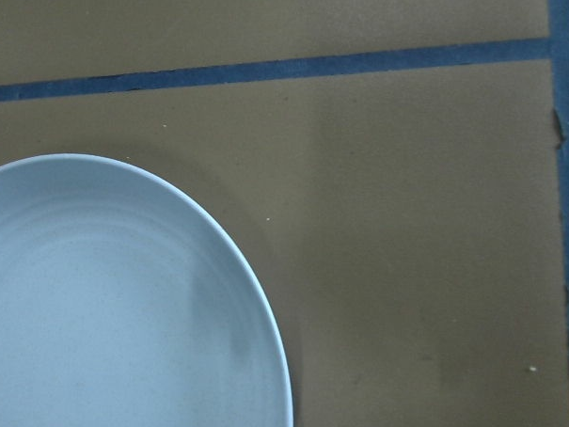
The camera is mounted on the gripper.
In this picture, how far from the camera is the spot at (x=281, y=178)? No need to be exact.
approximately 21 centimeters
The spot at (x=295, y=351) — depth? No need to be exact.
approximately 20 centimeters
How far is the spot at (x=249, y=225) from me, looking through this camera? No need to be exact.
approximately 22 centimeters
